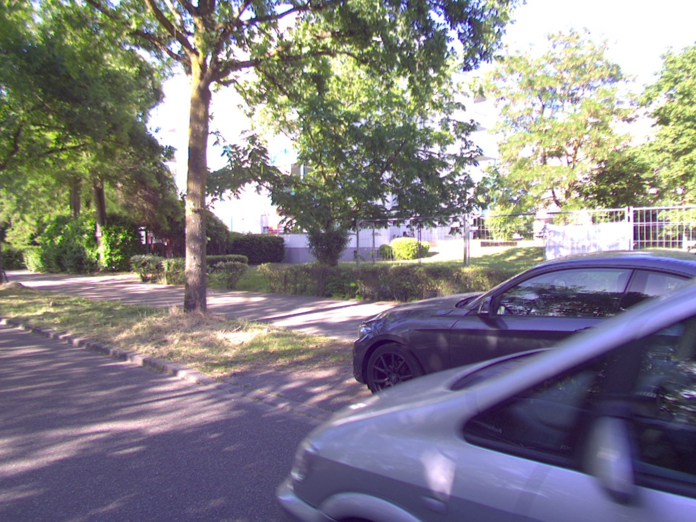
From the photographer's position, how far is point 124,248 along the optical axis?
24.9 metres

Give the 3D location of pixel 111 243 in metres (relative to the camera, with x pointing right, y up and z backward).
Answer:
(-11.25, 0.82, -24.51)

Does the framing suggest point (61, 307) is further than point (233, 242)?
No

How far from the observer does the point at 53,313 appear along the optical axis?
12.2 m

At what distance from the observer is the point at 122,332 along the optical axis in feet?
29.2

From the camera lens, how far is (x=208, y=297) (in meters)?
9.16

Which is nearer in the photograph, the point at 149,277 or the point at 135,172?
the point at 149,277

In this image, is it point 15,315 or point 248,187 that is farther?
point 248,187

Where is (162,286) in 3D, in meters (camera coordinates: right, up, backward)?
(-7.03, -0.93, -19.47)

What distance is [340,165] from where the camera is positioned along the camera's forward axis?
1680cm

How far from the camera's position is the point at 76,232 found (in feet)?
84.0

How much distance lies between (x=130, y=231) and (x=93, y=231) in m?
1.72

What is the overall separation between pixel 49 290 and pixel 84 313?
8213mm

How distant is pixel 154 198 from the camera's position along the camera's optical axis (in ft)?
80.1

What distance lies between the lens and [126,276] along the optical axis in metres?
24.7

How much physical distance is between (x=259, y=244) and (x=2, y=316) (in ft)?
60.2

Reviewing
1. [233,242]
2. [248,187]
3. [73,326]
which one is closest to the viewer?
[73,326]

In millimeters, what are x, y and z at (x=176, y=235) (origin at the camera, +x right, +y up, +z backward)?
(-8775, 1297, -26245)

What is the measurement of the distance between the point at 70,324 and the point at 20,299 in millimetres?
6201

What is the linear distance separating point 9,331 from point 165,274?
9382 millimetres

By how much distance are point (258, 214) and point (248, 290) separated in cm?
2024

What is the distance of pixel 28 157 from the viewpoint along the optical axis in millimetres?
18358

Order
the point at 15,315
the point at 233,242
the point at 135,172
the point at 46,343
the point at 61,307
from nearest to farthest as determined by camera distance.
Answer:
the point at 46,343 < the point at 15,315 < the point at 61,307 < the point at 135,172 < the point at 233,242
